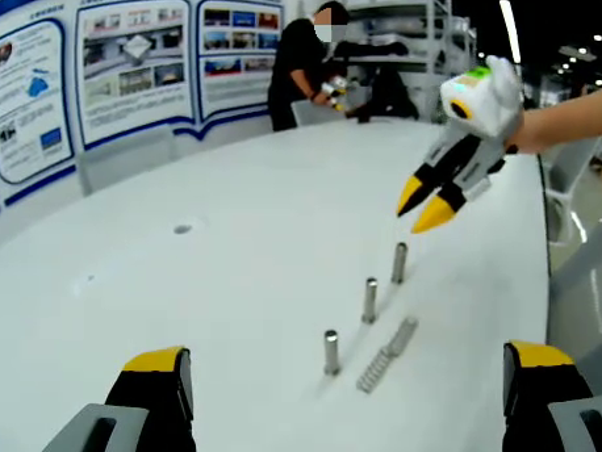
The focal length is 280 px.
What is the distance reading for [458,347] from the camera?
0.24 meters

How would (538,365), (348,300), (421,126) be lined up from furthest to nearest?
(421,126) > (348,300) > (538,365)

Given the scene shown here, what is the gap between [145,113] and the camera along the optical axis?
176.2 cm

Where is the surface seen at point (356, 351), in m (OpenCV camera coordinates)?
(0.054, 0.130, 0.262)

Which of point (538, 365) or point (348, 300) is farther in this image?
point (348, 300)

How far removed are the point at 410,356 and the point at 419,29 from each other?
3.44m

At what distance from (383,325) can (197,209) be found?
46.6 cm

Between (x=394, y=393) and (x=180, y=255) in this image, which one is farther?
(x=180, y=255)

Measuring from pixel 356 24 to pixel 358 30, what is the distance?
99mm

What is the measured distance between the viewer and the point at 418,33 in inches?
97.20

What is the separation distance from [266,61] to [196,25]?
826mm

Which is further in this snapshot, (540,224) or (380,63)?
(380,63)

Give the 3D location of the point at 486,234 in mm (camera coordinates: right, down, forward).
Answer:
(331, 17, 420)

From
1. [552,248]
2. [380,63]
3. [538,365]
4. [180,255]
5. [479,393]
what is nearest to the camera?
[538,365]

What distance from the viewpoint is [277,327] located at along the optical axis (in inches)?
11.78

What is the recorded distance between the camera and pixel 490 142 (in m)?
0.23

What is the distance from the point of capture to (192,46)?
1.80m

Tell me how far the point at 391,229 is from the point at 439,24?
2.89 meters

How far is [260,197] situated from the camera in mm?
624

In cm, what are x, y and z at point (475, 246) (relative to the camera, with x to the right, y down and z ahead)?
(28.4, 3.6, 39.4)

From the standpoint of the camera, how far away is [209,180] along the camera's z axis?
2.478 ft

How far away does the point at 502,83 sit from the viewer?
0.572 ft

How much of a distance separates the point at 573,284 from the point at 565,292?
1.7cm
